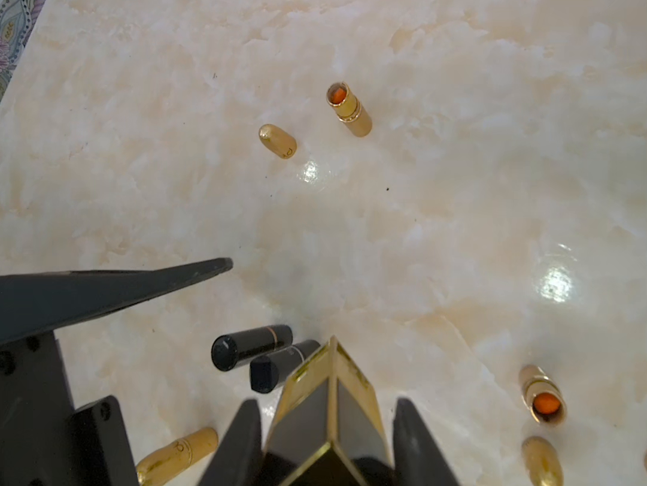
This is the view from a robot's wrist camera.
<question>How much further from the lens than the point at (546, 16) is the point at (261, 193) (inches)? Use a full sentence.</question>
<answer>The range offset of the point at (261, 193) beyond the point at (546, 16) is 2.8 inches.</answer>
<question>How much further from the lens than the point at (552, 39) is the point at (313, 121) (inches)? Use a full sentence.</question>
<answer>The range offset of the point at (313, 121) beyond the point at (552, 39) is 2.5 inches.</answer>
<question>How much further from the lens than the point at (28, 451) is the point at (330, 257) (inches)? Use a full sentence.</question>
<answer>The range offset of the point at (330, 257) beyond the point at (28, 451) is 7.3 inches.</answer>
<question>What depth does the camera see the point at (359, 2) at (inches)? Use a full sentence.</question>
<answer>The distance between the lens and the point at (359, 2) is 12.7 inches.</answer>
